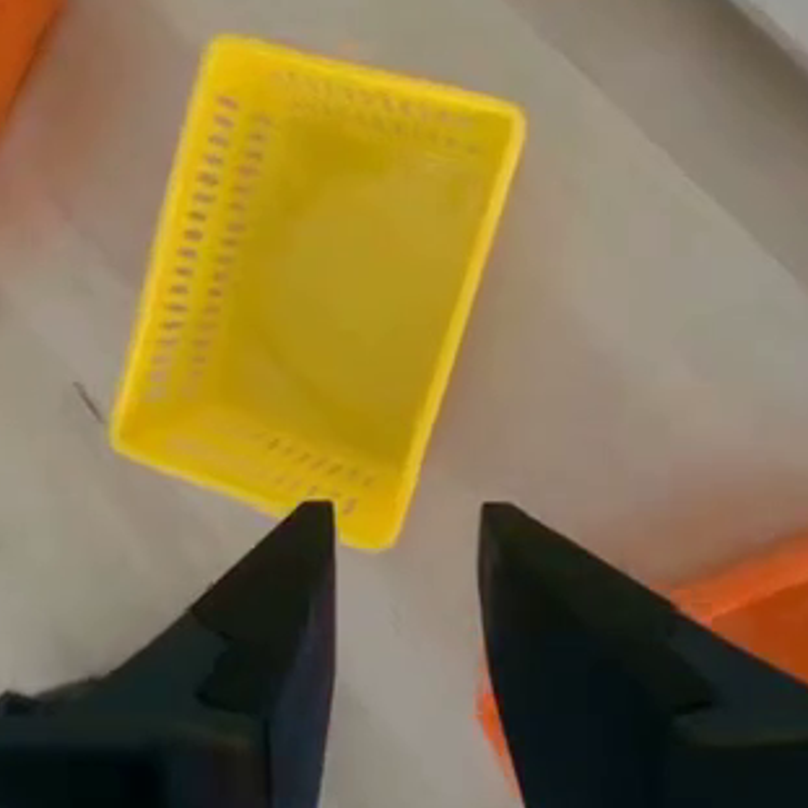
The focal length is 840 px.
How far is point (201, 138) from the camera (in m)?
0.30
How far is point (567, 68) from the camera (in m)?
0.30
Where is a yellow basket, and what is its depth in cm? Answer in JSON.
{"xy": [320, 300], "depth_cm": 33.6}
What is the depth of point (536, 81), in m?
0.31
